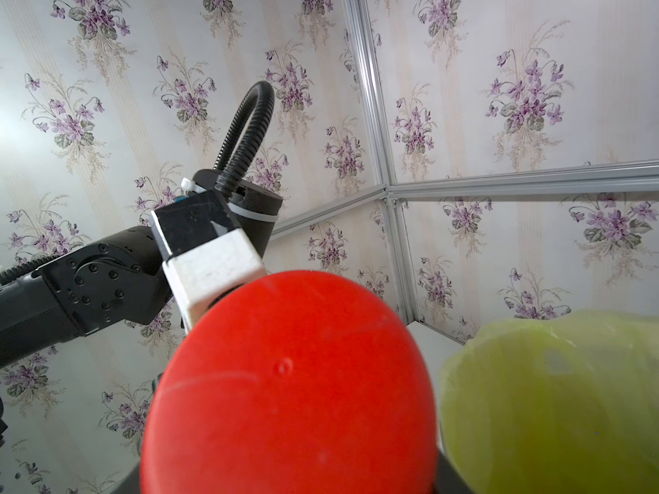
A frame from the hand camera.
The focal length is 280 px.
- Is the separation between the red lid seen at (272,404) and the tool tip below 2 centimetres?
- no
